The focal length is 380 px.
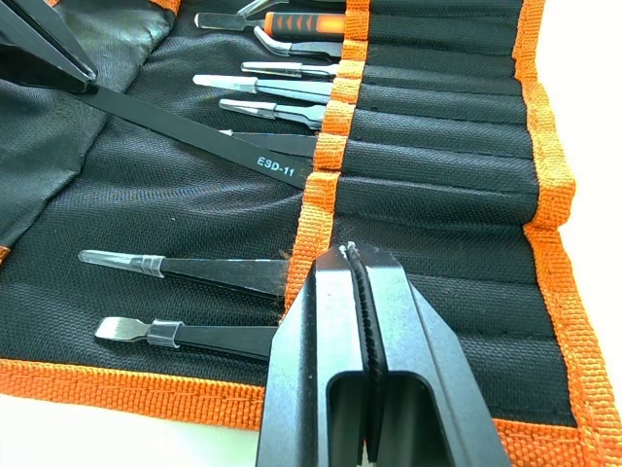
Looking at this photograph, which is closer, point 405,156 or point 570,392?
point 570,392

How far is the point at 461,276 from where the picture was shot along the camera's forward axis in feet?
0.34

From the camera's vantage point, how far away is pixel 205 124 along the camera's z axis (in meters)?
0.14

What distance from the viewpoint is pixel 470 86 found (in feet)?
0.45

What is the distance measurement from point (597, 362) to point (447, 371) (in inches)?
2.17

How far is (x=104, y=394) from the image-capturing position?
92 millimetres

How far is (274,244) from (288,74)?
0.239 ft

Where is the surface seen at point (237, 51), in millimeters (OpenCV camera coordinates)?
(-30, -75, 156)

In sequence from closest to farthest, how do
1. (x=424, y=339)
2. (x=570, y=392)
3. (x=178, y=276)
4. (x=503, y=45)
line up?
(x=424, y=339) → (x=570, y=392) → (x=178, y=276) → (x=503, y=45)

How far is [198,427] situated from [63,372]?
3.6 centimetres

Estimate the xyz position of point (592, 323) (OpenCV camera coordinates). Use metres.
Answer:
(0.070, 0.023, 0.095)

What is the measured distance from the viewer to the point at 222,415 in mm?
88

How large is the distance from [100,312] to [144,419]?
3.2 centimetres

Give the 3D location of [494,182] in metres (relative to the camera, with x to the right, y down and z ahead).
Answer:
(0.054, -0.015, 0.111)

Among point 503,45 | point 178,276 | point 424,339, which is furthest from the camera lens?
point 503,45

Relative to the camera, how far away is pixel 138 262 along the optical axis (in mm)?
108

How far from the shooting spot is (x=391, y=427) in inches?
2.42

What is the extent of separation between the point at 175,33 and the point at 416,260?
0.14 m

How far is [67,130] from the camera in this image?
0.13 metres

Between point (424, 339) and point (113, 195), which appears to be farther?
point (113, 195)

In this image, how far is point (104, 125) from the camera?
136 millimetres

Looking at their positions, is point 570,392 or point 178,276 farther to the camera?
point 178,276
